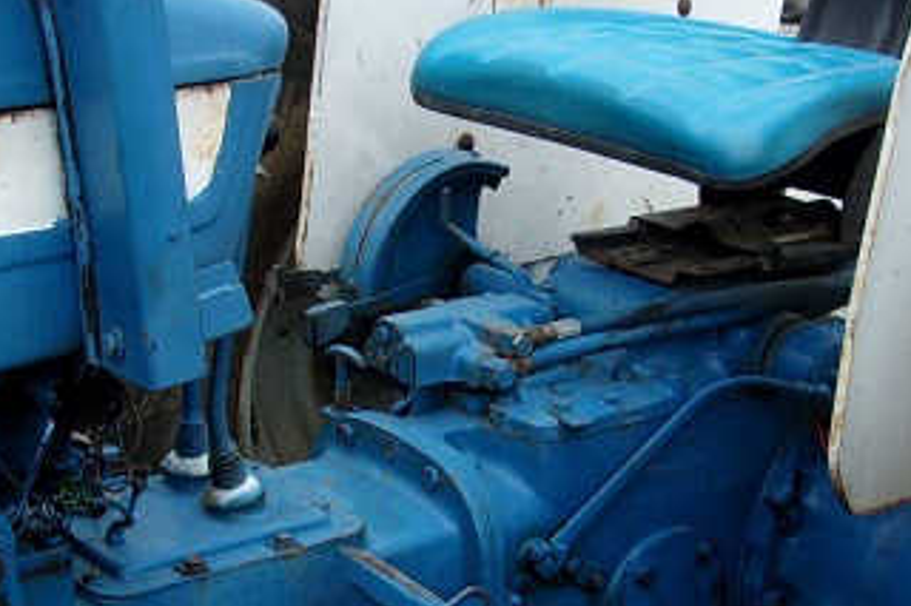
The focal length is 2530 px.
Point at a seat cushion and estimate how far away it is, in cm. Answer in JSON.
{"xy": [656, 86], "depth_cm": 233.0}
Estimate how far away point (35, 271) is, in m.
1.66
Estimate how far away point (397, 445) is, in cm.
219.5
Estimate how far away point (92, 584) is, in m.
1.90
